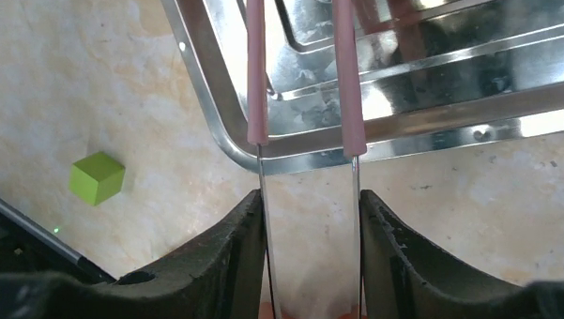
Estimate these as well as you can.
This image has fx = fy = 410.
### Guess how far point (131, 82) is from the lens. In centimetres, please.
Estimated at 28.3 cm.

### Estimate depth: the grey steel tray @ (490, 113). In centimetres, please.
Maybe 18.6 cm.

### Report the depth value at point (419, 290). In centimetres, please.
6.2 cm or so.

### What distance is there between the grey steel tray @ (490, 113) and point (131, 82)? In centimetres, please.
approx 22.5 cm

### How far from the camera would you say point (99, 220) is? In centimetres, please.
Maybe 35.7 cm.

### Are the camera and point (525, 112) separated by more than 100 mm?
Yes

